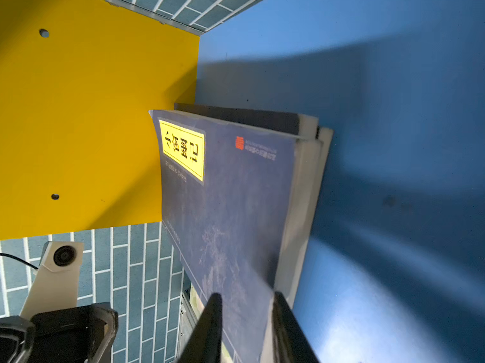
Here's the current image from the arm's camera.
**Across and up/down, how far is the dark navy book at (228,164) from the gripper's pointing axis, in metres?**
0.007 m left and 0.041 m up.

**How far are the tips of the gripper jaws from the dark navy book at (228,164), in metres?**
Approx. 0.062 m.

